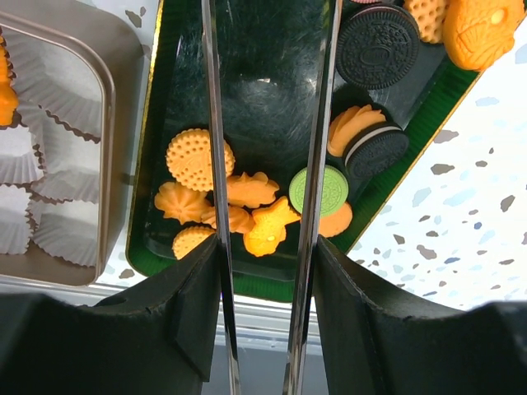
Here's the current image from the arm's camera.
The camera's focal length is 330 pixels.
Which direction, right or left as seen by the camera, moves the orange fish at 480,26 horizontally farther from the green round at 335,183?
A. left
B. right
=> B. right
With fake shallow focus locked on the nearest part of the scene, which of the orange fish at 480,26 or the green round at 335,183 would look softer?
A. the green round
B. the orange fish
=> A. the green round
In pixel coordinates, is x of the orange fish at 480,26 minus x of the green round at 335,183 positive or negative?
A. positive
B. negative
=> A. positive
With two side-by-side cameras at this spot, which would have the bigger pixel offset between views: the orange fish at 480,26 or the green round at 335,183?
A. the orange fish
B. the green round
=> A. the orange fish
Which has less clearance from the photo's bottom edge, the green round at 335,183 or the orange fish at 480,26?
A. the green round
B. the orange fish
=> A. the green round
